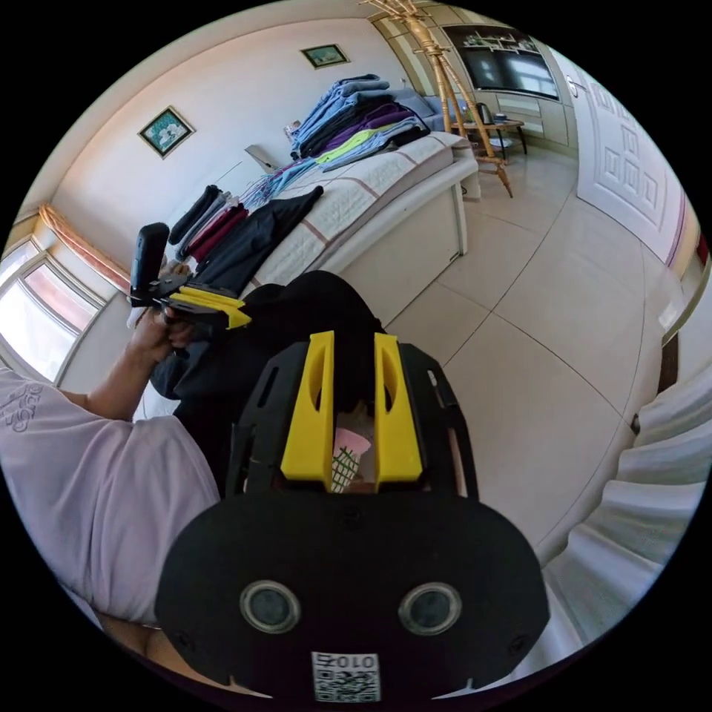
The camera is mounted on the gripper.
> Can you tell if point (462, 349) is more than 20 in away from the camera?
yes
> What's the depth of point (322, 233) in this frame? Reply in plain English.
The distance between the lens and point (322, 233) is 43.0 cm.
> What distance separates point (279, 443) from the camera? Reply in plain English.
The z-distance from the camera to point (279, 443) is 6.7 cm.
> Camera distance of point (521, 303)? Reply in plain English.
Measured from the camera, point (521, 303) is 64.1 cm away.
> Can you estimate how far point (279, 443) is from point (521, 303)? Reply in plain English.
Measured point to point, point (521, 303) and point (279, 443) are 92.1 cm apart.
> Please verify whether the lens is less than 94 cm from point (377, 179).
yes
